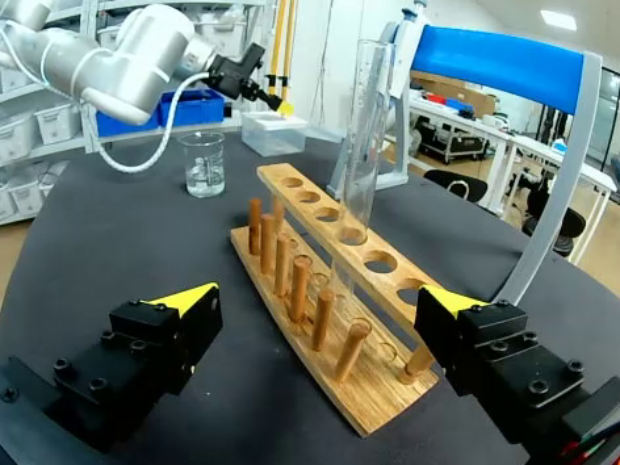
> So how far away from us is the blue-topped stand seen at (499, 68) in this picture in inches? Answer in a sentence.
The blue-topped stand seen at (499, 68) sits about 7.7in away.
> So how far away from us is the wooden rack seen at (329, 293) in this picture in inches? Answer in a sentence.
The wooden rack seen at (329, 293) sits about 6.3in away.
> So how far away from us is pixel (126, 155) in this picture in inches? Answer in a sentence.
Pixel (126, 155) sits about 19.6in away.
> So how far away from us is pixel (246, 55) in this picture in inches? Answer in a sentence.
Pixel (246, 55) sits about 16.2in away.
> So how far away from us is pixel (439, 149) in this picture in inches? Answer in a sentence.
Pixel (439, 149) sits about 116.8in away.
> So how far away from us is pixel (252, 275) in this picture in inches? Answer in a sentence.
Pixel (252, 275) sits about 10.0in away.
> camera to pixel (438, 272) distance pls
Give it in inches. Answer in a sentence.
It's roughly 11.3in from the lens.
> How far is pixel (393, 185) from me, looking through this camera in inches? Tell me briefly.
18.3in from the camera.
